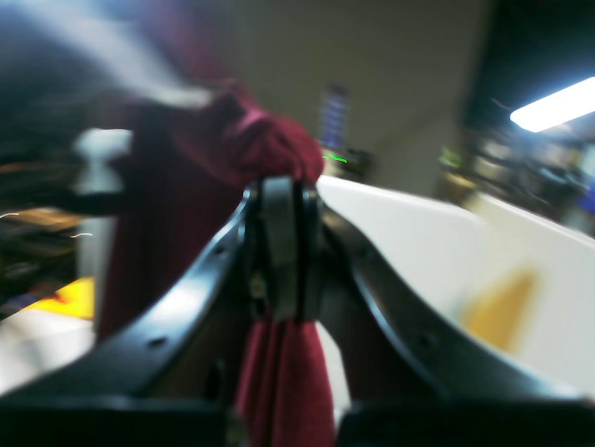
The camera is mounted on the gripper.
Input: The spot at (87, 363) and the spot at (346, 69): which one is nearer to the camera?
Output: The spot at (87, 363) is nearer the lens.
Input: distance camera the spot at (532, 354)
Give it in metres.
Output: Looks like 0.60 m.
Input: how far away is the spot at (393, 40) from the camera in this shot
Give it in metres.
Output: Looks like 2.24 m.
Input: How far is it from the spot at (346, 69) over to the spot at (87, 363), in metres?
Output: Best guess: 2.49 m.
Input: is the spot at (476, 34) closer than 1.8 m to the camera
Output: No.
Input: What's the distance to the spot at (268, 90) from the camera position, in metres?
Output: Depth: 2.30 m.
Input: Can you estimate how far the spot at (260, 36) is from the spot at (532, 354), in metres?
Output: Roughly 2.25 m in a straight line.
